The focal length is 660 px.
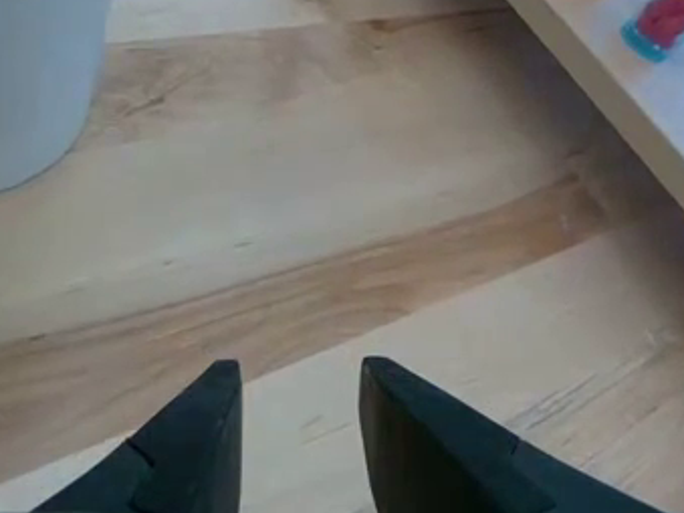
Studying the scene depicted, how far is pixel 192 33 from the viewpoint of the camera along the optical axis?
241mm

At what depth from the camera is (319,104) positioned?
25.2cm

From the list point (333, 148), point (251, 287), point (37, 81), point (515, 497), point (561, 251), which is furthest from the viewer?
point (561, 251)

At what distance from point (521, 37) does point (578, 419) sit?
0.659 ft

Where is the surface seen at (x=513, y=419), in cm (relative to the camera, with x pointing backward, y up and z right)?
(-21.4, -5.1, 5.3)

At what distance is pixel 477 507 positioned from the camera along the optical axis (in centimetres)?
6.6

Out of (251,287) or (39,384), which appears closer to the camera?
(39,384)

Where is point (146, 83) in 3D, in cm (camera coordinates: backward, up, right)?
(-21.7, 5.9, -6.7)

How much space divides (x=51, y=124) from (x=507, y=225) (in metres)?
0.17

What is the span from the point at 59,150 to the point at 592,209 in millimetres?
216

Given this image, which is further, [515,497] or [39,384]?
[39,384]

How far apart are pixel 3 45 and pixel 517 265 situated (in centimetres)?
18.9

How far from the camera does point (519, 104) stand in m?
0.31

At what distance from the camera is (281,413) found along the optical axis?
0.18 m

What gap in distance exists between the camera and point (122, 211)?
0.19 meters

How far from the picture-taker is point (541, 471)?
0.07m

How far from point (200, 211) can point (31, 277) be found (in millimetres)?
57

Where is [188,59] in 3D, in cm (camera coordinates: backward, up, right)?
(-23.3, 7.1, -5.6)

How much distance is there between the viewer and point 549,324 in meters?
0.24

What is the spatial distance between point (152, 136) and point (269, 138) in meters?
0.04

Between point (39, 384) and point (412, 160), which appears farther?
point (412, 160)

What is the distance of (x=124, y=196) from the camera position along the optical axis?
190 millimetres

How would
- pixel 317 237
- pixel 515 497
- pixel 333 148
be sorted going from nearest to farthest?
pixel 515 497, pixel 317 237, pixel 333 148
